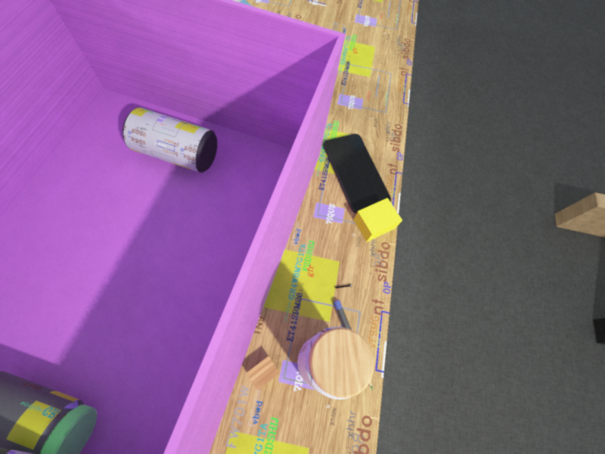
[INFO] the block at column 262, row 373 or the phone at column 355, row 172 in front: The block
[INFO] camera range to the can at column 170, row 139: 0.460 meters
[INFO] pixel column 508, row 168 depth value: 1.504 meters
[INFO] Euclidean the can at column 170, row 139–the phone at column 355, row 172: 0.287 meters
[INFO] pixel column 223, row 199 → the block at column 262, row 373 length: 0.256 meters
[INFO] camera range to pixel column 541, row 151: 1.559 meters
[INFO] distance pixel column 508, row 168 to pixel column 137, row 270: 1.627 meters
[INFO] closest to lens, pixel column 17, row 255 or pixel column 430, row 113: Pixel column 17, row 255
